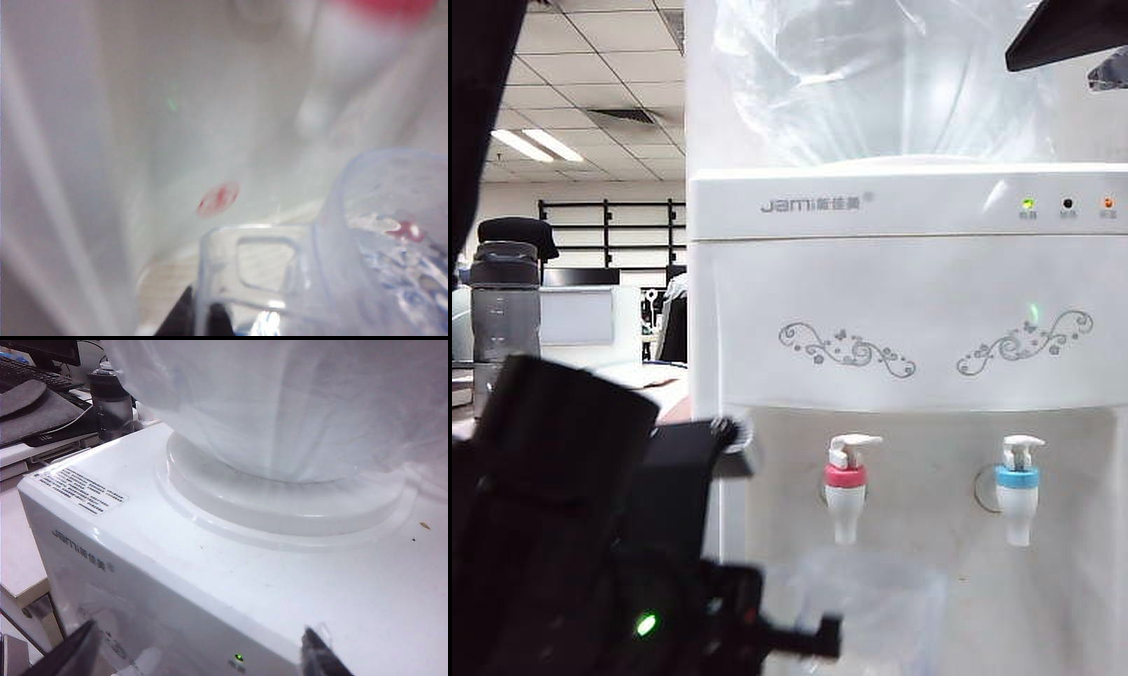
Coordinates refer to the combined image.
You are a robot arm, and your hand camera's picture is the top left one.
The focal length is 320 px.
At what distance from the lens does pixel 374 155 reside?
9.38 inches

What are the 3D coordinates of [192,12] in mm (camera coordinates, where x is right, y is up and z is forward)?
(-12, 49, 100)

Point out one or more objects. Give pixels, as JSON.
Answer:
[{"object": "plastic mug", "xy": [378, 244]}]

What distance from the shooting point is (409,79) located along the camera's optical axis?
18.6 centimetres

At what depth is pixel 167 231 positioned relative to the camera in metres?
0.193

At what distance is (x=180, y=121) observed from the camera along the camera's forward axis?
13.1cm

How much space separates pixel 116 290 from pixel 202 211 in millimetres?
69

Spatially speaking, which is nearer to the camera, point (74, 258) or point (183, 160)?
point (74, 258)

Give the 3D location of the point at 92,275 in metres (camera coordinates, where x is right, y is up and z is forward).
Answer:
(-0.053, -0.041, 0.123)

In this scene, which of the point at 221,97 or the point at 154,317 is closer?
the point at 221,97

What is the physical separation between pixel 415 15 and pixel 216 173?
0.121 metres

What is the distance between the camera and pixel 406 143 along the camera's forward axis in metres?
0.251

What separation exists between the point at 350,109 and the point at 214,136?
86 millimetres

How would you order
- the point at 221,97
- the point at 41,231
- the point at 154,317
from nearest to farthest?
the point at 41,231, the point at 221,97, the point at 154,317

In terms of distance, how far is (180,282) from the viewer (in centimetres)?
21.1

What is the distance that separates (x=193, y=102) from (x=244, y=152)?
2.02 inches

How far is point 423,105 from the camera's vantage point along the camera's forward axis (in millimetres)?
217

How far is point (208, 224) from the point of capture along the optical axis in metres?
0.211
